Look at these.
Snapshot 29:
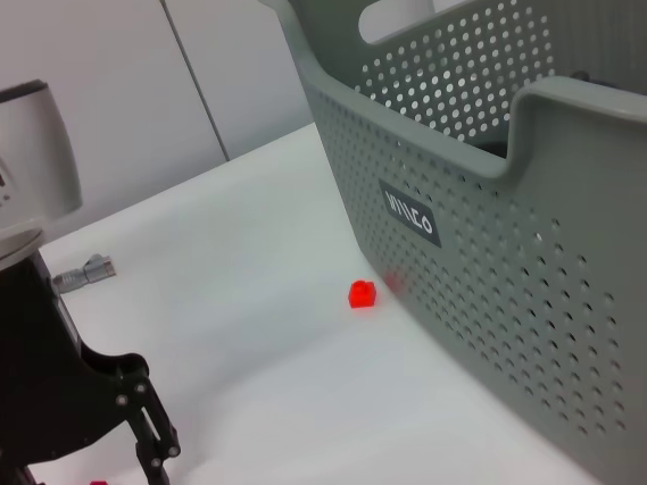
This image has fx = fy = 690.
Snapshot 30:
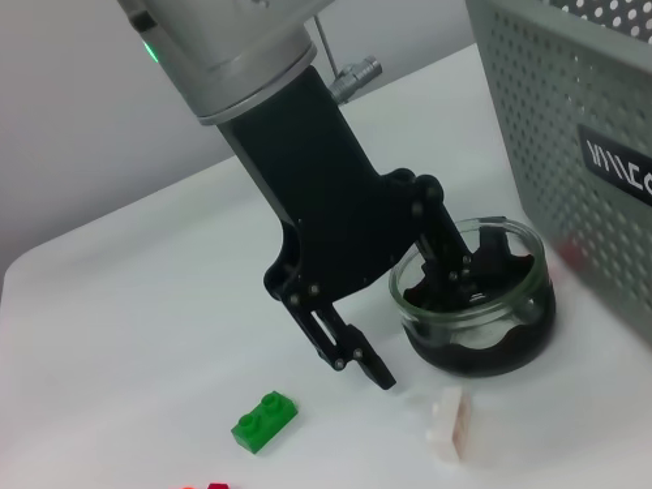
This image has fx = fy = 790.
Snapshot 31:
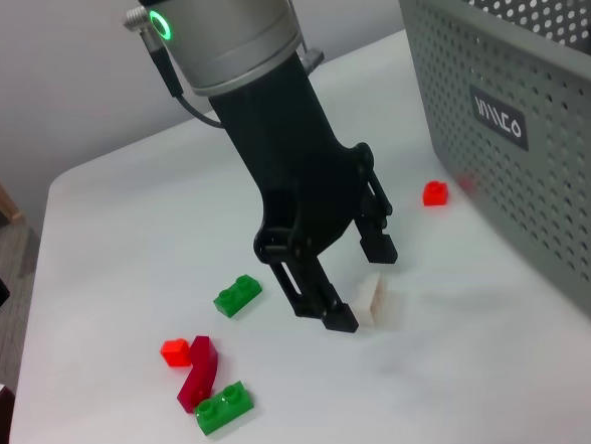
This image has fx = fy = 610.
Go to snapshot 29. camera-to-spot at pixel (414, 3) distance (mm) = 737
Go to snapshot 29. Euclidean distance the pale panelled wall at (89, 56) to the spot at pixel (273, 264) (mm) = 285
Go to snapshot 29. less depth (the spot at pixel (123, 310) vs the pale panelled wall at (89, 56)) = spot at pixel (123, 310)
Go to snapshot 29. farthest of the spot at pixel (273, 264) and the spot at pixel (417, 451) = spot at pixel (273, 264)
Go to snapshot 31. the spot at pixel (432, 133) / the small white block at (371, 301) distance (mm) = 152
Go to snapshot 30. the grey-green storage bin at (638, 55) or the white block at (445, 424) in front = grey-green storage bin
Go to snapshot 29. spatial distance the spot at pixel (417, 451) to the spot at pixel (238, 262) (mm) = 248
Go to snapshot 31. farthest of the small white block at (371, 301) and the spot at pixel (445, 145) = spot at pixel (445, 145)
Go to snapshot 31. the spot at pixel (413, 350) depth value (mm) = 346
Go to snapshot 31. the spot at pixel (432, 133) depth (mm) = 449
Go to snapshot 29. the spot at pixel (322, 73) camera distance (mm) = 362
